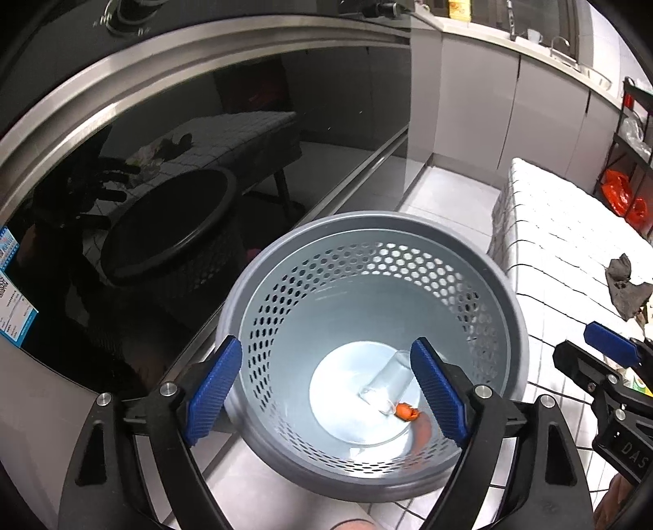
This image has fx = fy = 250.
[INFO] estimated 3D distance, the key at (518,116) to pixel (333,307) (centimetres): no key in this image
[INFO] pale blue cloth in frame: no
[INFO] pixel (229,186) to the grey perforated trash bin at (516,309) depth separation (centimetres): 7
